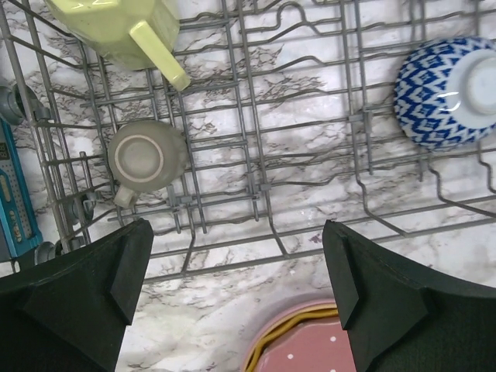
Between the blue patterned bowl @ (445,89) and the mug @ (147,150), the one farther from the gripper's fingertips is the blue patterned bowl.
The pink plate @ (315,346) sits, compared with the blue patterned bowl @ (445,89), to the left in the photo.
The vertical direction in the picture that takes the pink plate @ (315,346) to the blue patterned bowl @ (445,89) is up.
